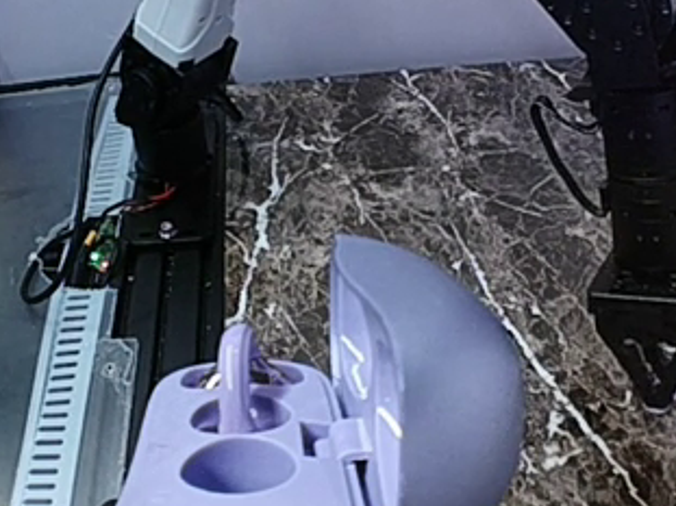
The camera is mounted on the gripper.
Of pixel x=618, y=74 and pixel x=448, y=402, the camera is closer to pixel x=448, y=402.
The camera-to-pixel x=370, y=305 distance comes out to nine centimetres.
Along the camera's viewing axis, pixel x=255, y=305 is fifty-three centimetres out.
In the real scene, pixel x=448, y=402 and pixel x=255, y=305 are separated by forty-six centimetres, point to point.
